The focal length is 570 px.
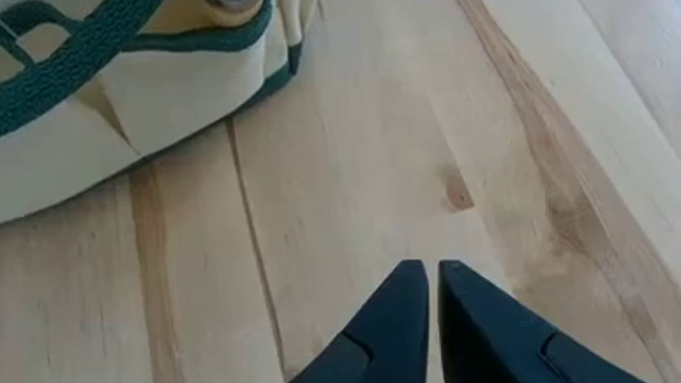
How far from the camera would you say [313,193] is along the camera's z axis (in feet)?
0.768

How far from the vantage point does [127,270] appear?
0.740ft

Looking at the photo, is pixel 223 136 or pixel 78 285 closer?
pixel 78 285

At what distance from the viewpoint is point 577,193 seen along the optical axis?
224 millimetres

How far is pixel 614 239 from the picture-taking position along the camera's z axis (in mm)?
214

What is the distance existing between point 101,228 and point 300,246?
80 mm

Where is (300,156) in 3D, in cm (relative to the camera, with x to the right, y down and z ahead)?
(-1.6, -1.5, 24.3)

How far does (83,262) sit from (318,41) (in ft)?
0.453

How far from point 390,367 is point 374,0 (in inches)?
9.54

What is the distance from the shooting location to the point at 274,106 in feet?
0.840

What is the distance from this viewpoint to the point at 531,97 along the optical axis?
24.7cm

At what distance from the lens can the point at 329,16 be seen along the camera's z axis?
278mm

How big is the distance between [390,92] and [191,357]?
135 millimetres

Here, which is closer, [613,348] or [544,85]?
[613,348]

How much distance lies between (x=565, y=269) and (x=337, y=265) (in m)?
0.086

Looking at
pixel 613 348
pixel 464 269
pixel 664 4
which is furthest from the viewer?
pixel 664 4

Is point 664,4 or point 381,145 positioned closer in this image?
point 381,145

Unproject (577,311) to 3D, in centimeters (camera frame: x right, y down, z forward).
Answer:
(8.7, 4.4, 20.3)

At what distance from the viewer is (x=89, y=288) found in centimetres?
22.4

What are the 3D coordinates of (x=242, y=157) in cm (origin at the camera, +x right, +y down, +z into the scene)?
(-4.0, -1.4, 24.5)

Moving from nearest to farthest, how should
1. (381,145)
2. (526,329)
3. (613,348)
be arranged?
(526,329) < (613,348) < (381,145)

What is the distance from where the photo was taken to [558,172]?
22.9cm
